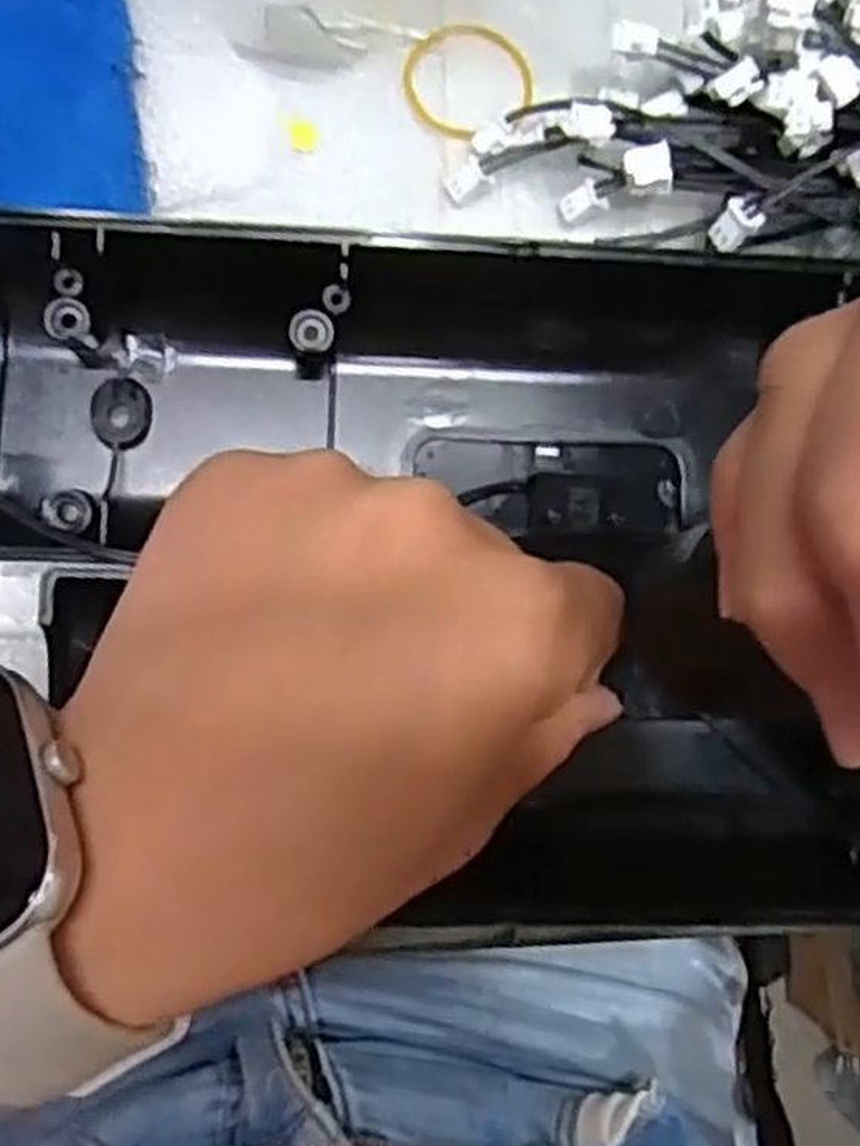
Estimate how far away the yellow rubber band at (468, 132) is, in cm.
26.5
